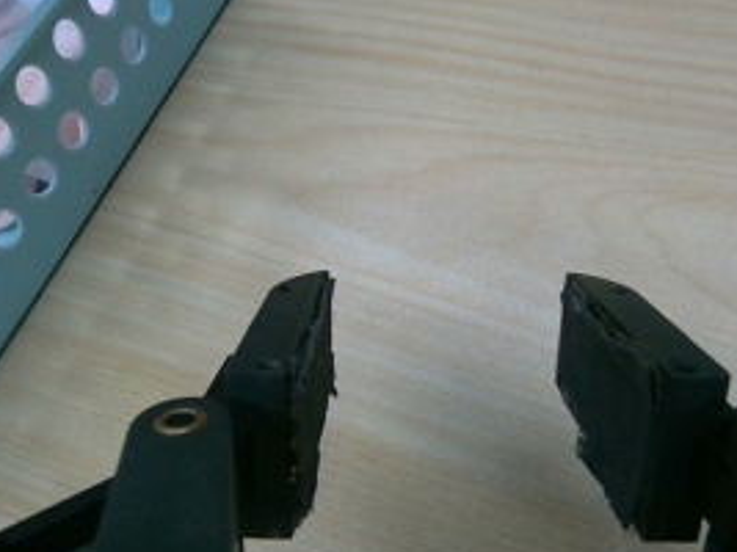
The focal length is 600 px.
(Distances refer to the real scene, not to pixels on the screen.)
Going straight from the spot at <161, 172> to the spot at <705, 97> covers 15 centimetres.
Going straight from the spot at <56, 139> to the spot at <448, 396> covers 11 centimetres.
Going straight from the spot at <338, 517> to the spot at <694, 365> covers 8 centimetres.
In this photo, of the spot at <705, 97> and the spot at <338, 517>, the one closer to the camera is the spot at <338, 517>.
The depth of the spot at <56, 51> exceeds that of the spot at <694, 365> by 8 centimetres.
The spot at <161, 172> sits 17 centimetres from the camera.
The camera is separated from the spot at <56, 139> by 15 centimetres.
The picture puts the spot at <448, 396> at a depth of 13 centimetres.
